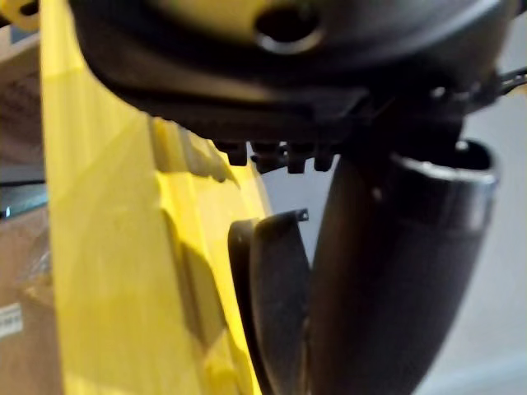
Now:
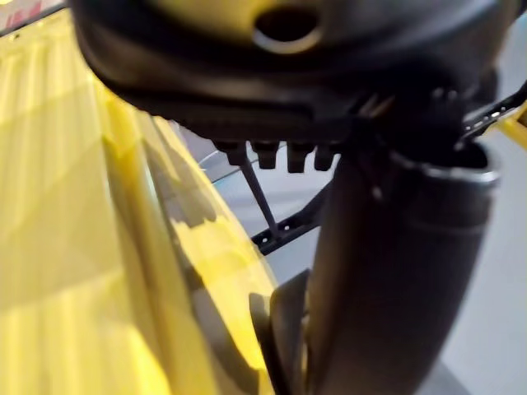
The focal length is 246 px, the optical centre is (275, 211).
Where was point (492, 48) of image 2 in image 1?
on the gripper
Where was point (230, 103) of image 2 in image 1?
on the gripper
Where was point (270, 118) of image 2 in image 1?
on the gripper
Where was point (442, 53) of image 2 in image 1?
on the gripper
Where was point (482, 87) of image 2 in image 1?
on the gripper
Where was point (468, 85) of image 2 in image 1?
on the gripper
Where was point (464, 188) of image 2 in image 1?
on the gripper
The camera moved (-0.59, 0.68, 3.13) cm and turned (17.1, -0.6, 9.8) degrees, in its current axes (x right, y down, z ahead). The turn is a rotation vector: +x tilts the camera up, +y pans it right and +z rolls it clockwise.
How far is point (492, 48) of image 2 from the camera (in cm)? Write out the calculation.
In image 1: it moves with the camera, so can't triangulate
Depth by eye ≈ 4.3 cm
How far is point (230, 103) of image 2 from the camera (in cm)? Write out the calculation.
In image 1: it moves with the camera, so can't triangulate
Depth by eye ≈ 4.8 cm
